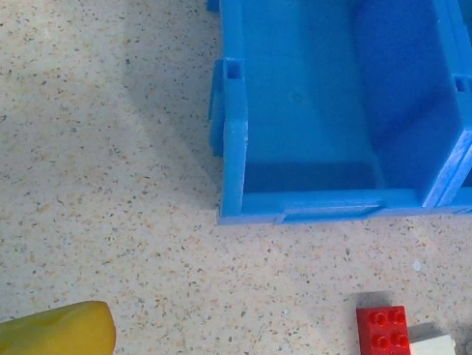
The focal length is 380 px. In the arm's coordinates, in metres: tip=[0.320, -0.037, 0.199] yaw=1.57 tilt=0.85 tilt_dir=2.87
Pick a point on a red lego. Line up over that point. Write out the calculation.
Red lego: pixel (390, 351)
Going straight down, the gripper lands at: (222, 318)
Gap right in the image ≈ 0.119 m
Gap up in the image ≈ -0.021 m
Image right, in the arm's axes = (cos(yaw), sin(yaw)) = (cos(1.57), sin(1.57)) = (0.001, 1.000)
Image up, in the arm's axes = (-sin(yaw), cos(yaw)) = (-1.000, 0.001)
Move = gap right × image right + gap up × image up = 0.119 × (0.001, 1.000) + (-0.021) × (-1.000, 0.001) = (0.021, 0.119) m
Target = tip + move = (0.320, -0.037) + (0.021, 0.119) = (0.341, 0.082) m
Length of the move = √(0.021² + 0.119²) = 0.121 m
Lined up before moving (within 0.02 m)? 0.121 ≥ 0.02, so no
